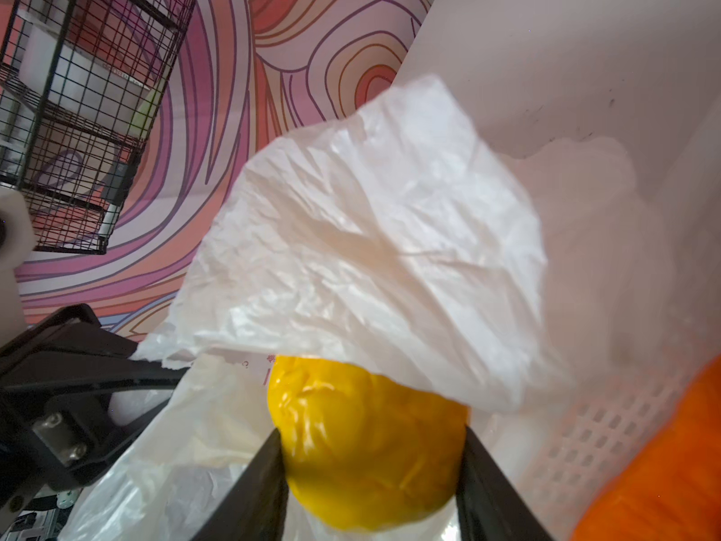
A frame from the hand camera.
Q1. Depth to point column 82, row 187, please. In m, please.
A1. 0.415 meters

Q2. Depth check: is the yellow lemon at column 363, row 422 in front of point column 148, row 176 from the camera's point of view?
A2. Yes

Q3. Work out how far point column 29, row 297 is from the camera's viewpoint. In m, please.
A3. 0.458 meters

